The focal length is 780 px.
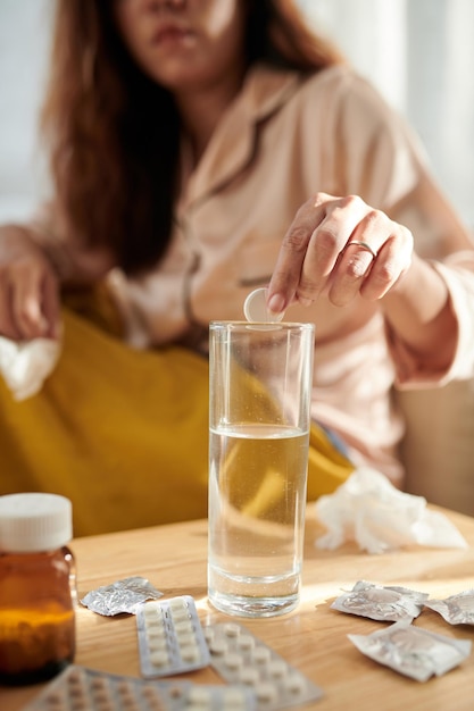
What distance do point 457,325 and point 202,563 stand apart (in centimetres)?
42

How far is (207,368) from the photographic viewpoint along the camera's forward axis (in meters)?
1.09

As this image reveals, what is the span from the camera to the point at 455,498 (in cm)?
110

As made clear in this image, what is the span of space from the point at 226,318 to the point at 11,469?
0.40m

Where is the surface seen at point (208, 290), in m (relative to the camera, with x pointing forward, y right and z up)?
(1.23, -0.04, 0.10)

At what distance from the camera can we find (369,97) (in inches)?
45.2

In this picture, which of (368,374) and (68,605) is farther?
(368,374)

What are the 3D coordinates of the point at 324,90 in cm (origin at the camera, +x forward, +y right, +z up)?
(118, 13, 40)

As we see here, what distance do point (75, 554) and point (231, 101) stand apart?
3.01 feet

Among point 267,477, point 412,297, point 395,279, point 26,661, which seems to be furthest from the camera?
point 412,297

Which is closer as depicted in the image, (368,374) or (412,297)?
(412,297)

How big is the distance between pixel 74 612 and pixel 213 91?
106 centimetres

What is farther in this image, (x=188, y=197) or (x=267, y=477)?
(x=188, y=197)

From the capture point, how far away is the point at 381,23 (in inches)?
64.5

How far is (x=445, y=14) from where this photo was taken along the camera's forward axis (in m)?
1.47

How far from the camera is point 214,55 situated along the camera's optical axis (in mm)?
1231

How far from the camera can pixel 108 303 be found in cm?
138

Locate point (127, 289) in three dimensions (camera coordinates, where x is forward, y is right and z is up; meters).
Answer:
(1.42, -0.20, 0.12)

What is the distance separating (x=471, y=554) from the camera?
70 cm

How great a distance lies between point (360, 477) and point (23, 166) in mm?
1491

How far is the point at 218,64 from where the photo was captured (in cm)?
126

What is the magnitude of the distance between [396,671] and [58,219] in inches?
44.4

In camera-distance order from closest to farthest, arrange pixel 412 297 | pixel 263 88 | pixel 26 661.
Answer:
pixel 26 661, pixel 412 297, pixel 263 88
